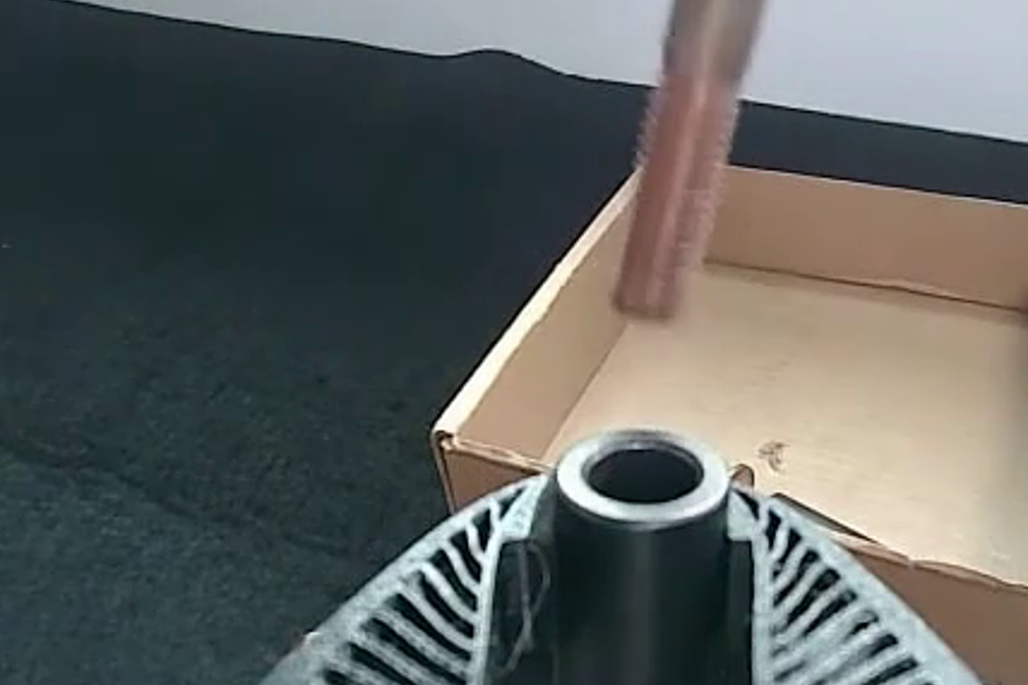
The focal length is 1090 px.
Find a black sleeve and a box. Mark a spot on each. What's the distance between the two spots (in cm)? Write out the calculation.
Black sleeve: at (632, 618), depth ~ 11.8 cm
Box: at (916, 371), depth ~ 34.4 cm
Offset in the image plane ~ 8.5 cm
Depth offset = 34.4 - 11.8 = 22.6 cm
Straight-line distance = sqrt(offset in the image plane**2 + depth offset**2) = sqrt(8.5**2 + 22.6**2) = 24.1 cm
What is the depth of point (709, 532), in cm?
11.6
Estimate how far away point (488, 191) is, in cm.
44.7
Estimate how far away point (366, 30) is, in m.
0.556
